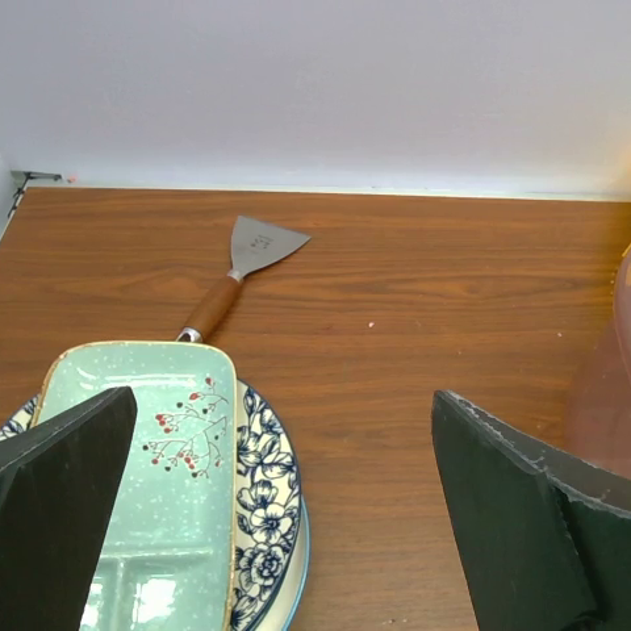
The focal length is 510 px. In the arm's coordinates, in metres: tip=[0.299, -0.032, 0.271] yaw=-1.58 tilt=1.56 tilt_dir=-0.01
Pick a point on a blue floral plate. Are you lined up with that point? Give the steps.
Blue floral plate: at (266, 493)
Where the gripper would land if lowered straight down: (278, 588)
Gap right in the image: about -0.011 m
Gap up in the image: about 0.061 m
Image right, in the arm's axes = (cos(yaw), sin(yaw)) = (cos(-1.58), sin(-1.58)) = (-0.009, -1.000)
Image up, in the arm's axes = (-sin(yaw), cos(yaw)) = (1.000, -0.009)
Move = gap right * image right + gap up * image up = -0.011 * (-0.009, -1.000) + 0.061 * (1.000, -0.009) = (0.061, 0.010) m
Goal = tip + move = (0.299, -0.032) + (0.061, 0.010) = (0.360, -0.022) m
Length of the move = sqrt(0.061^2 + 0.010^2) = 0.062 m
Lined up (within 0.02 m)? 0.062 >= 0.02, so no
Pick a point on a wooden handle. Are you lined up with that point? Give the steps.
Wooden handle: at (214, 305)
Where the gripper would land if lowered straight down: (278, 588)
Gap right in the image: about -0.066 m
Gap up in the image: about 0.247 m
Image right, in the arm's axes = (cos(yaw), sin(yaw)) = (cos(-1.58), sin(-1.58)) = (-0.009, -1.000)
Image up, in the arm's axes = (-sin(yaw), cos(yaw)) = (1.000, -0.009)
Move = gap right * image right + gap up * image up = -0.066 * (-0.009, -1.000) + 0.247 * (1.000, -0.009) = (0.248, 0.064) m
Goal = tip + move = (0.299, -0.032) + (0.248, 0.064) = (0.547, 0.032) m
Length of the move = sqrt(0.248^2 + 0.064^2) = 0.256 m
Lined up (within 0.02 m)? 0.256 >= 0.02, so no
